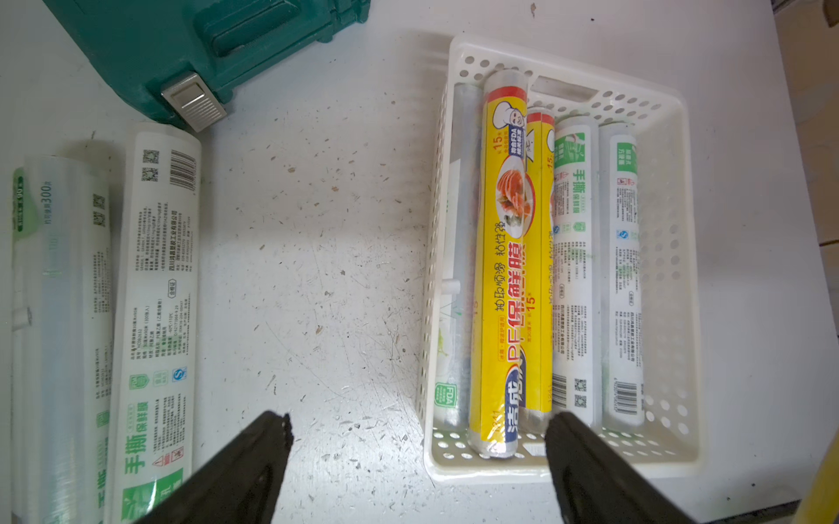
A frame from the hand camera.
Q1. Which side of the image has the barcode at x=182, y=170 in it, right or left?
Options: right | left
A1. left

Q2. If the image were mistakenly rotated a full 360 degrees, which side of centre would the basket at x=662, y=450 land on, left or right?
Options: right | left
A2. right

